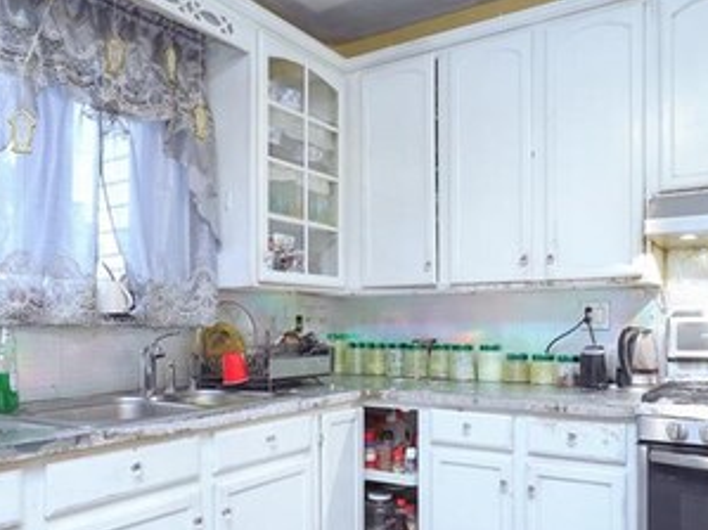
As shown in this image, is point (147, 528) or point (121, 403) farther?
point (121, 403)

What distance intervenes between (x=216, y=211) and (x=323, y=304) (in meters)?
0.95

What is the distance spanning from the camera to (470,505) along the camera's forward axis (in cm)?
236

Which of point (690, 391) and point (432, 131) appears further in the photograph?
point (432, 131)

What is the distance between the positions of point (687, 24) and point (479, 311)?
145 centimetres

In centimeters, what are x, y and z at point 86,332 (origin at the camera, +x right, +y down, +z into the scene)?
(-98, 26, 240)

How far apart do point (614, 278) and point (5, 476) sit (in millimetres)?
2090

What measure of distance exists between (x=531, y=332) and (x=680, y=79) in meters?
1.20

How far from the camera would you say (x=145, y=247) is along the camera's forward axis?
248cm

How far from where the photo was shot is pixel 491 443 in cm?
232

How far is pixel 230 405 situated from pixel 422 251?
3.94 feet

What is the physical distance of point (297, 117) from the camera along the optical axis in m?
2.94

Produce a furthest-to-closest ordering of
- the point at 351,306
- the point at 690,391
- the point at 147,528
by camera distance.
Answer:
the point at 351,306 → the point at 690,391 → the point at 147,528

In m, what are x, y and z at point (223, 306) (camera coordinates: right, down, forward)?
(-0.59, 0.21, 2.97)

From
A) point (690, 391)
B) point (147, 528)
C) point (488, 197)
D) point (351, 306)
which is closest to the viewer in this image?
point (147, 528)

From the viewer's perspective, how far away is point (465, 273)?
278cm

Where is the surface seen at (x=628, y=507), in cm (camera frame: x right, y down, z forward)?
(93, 82, 201)

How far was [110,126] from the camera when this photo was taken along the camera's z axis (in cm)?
245

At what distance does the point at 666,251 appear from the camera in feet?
8.37

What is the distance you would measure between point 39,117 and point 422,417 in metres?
1.73

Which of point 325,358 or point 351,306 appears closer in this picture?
point 325,358

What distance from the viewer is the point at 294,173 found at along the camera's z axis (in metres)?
2.90

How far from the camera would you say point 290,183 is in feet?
9.49
